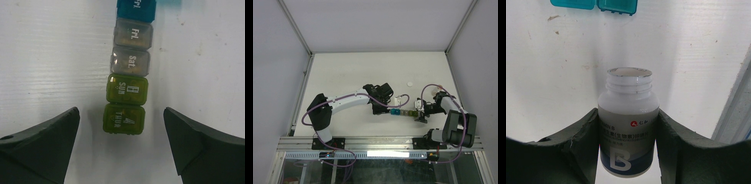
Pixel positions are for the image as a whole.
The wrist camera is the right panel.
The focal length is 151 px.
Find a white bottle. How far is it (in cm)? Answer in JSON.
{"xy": [628, 104], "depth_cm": 10.4}
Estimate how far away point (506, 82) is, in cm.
22.4
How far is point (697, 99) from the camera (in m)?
0.22
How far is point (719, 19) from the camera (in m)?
0.16
